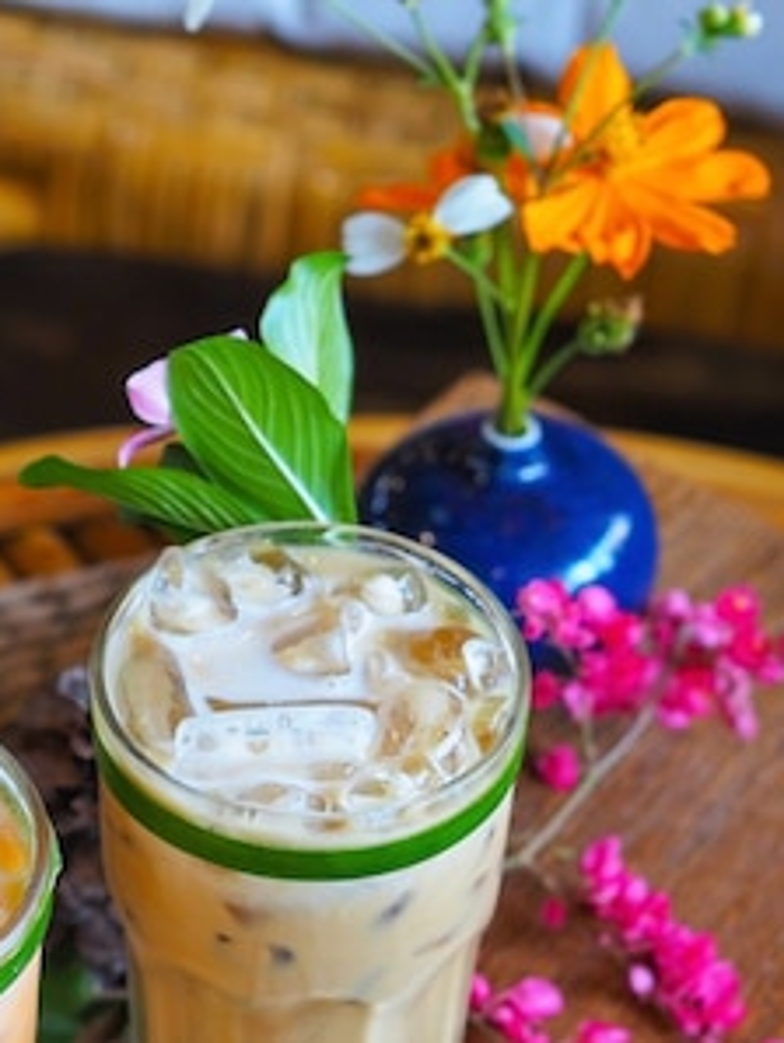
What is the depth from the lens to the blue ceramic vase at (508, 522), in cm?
102.6
